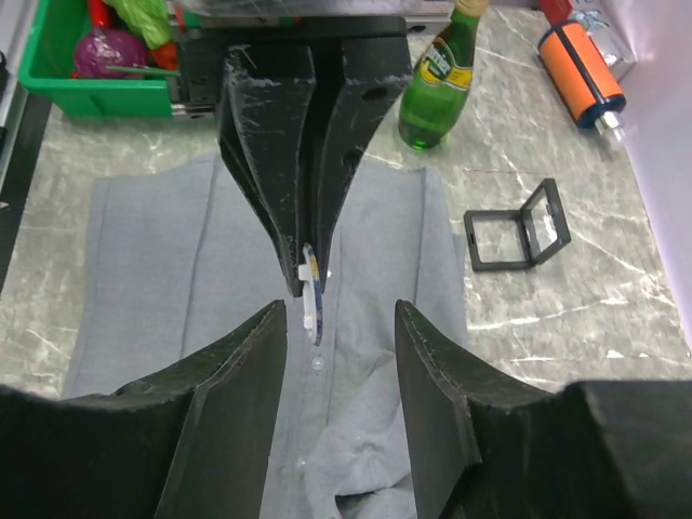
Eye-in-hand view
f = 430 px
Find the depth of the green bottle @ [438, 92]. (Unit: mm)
429 millimetres
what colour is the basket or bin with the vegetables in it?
The bin is green.
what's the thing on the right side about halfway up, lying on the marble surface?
a black L-shaped open-frame bracket
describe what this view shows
A black gripper at the top holds a small thin item above a grey button-up garment on a marble-look surface, with another pair of dark gripper fingers in the foreground and a bottle, a bin of vegetables and a few other items around.
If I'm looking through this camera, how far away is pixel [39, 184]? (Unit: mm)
446 millimetres
